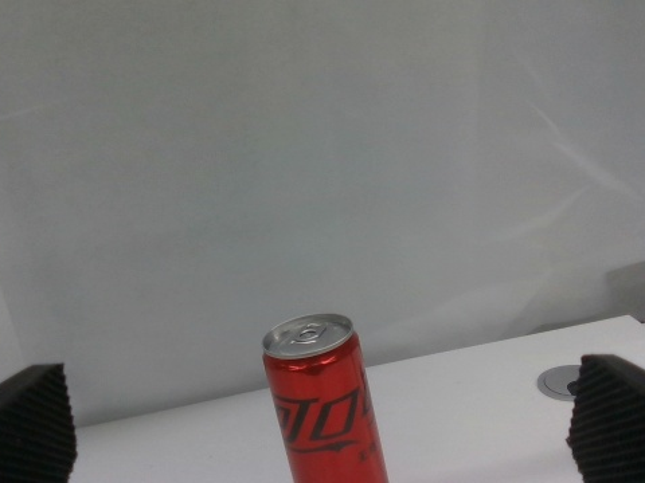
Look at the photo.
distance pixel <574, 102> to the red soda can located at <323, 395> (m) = 0.423
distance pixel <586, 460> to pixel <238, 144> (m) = 0.472
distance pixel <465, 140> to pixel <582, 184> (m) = 0.130
